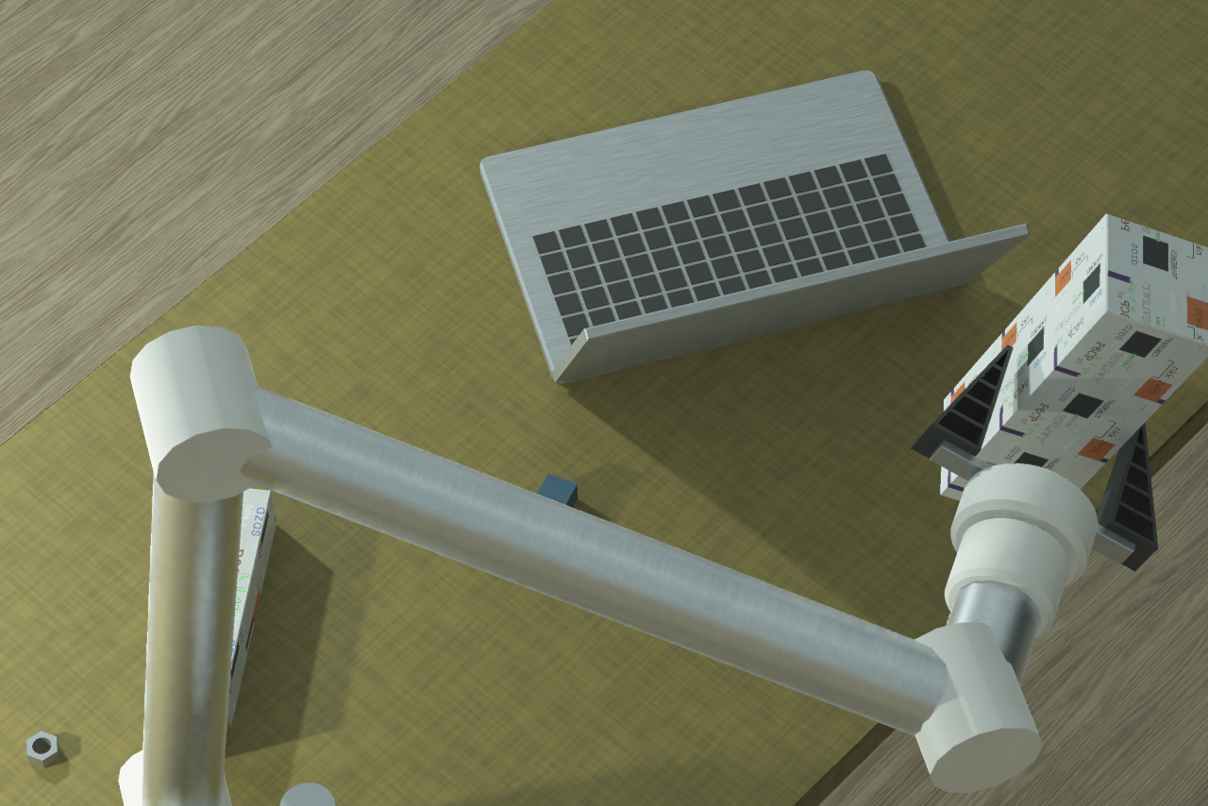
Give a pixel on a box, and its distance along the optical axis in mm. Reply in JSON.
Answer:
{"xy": [1095, 352], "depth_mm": 2050}

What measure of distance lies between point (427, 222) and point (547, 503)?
0.73 m

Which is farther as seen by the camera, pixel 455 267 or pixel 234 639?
pixel 455 267

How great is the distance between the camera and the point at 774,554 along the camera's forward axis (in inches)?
96.67

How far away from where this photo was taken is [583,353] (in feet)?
7.91

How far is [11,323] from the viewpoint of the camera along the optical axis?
3408mm

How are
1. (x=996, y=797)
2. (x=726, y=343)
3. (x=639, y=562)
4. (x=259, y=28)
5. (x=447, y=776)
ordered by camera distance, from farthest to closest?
(x=259, y=28) > (x=996, y=797) > (x=726, y=343) > (x=447, y=776) > (x=639, y=562)

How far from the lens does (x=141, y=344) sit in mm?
2563

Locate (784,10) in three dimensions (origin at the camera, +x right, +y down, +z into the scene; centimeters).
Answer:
(13.5, -29.2, 273.8)

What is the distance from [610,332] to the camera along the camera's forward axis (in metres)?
2.35

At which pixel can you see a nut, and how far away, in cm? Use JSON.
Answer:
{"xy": [40, 742], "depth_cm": 237.0}

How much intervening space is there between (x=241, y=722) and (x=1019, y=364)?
0.59m

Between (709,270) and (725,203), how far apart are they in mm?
61

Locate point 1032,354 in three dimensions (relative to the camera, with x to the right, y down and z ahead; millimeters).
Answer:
(245, -28, 2102)

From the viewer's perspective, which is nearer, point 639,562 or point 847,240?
point 639,562

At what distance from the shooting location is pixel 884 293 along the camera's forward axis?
2507 millimetres

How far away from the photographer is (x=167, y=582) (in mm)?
1999

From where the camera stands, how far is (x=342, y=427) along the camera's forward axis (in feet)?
6.26

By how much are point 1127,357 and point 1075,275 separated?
0.194 feet
